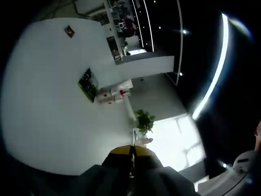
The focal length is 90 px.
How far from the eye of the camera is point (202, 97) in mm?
2094

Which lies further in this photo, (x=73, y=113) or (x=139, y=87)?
(x=139, y=87)

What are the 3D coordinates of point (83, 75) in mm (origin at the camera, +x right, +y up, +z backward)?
(-214, 137, -309)

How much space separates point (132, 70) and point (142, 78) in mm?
1040

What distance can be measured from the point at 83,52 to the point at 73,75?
17.1 centimetres

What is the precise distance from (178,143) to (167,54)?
9.634 feet

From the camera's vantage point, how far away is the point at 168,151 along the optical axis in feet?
6.830

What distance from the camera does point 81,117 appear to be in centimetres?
25.9

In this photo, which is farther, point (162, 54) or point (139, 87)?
point (139, 87)

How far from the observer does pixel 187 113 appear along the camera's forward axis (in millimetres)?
2567

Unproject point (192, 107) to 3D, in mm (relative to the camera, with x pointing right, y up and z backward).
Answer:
(2141, -9, -2651)

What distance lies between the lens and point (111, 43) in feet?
8.324

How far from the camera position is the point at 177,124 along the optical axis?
2.451m

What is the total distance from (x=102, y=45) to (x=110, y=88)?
566 millimetres

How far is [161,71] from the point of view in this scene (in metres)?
2.840

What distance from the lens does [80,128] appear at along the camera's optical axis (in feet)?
0.789

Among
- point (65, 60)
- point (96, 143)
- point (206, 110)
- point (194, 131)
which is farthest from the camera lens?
point (194, 131)
